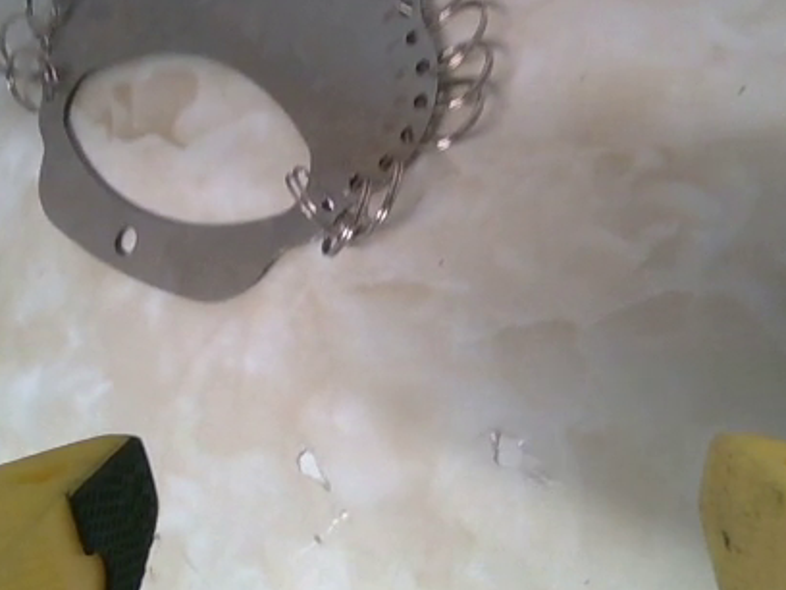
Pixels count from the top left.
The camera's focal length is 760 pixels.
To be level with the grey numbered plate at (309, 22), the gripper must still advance 15.4 cm.
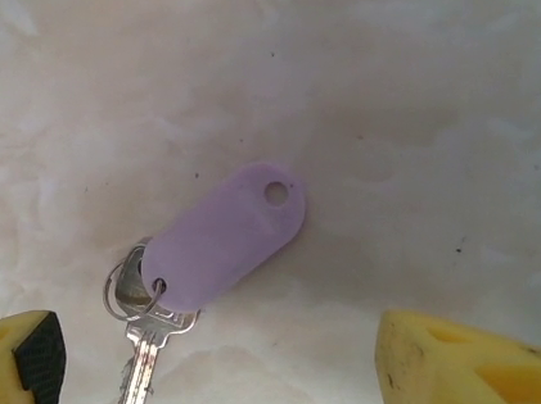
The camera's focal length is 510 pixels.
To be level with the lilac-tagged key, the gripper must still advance 4.0 cm.
